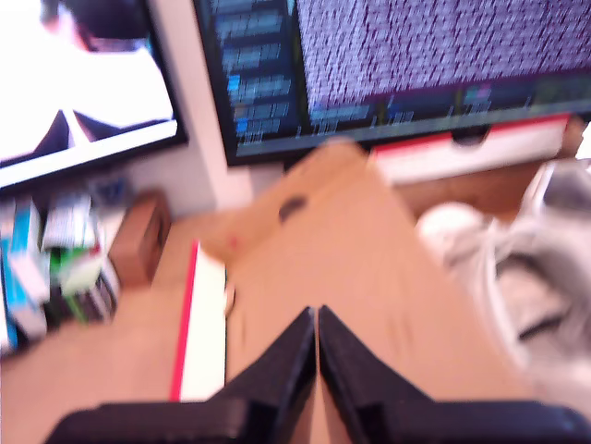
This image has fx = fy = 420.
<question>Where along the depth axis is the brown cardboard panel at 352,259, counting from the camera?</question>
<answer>Somewhere near 33.2 cm.</answer>
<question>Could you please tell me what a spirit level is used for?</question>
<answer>A spirit level is used to check whether a surface is perfectly horizontal or vertical.</answer>
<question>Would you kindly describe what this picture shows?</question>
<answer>A blurry view past dark gripper fingers shows a large brown panel in front of two lit screens, with small boxes and other items on the left and a pale, bulky object on the right.</answer>
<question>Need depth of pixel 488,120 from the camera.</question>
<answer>Looks like 44.9 cm.</answer>
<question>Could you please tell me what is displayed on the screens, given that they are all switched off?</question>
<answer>The screens are actually switched on, with one showing a bright white area and another showing a dark background with blurry text-like content.</answer>
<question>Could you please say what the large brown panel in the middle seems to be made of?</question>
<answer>It seems to be made of cardboard.</answer>
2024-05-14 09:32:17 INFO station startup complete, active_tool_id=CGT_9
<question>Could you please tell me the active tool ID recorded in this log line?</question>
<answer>The active tool ID is CGT_9.</answer>
